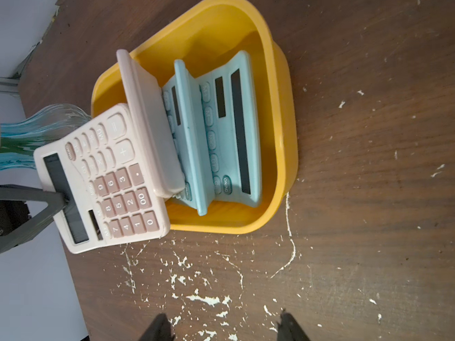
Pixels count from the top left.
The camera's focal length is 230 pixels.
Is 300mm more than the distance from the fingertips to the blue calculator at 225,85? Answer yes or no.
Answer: yes
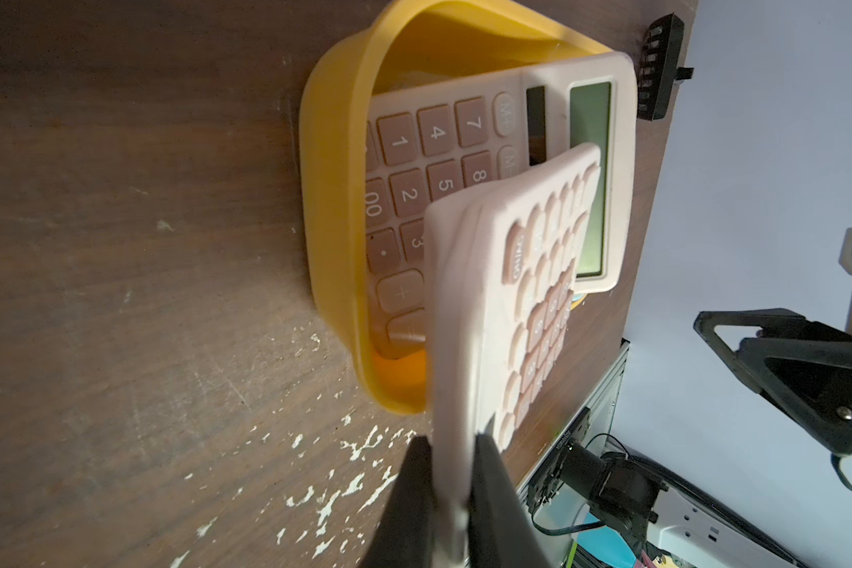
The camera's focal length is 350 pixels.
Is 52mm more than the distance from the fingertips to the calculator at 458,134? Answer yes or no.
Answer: no
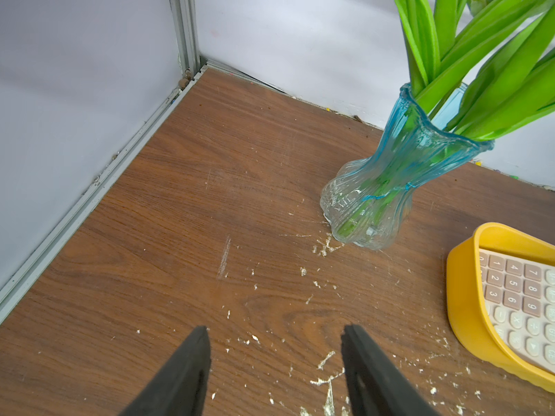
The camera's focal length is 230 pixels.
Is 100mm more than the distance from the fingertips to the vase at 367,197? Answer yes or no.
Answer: no
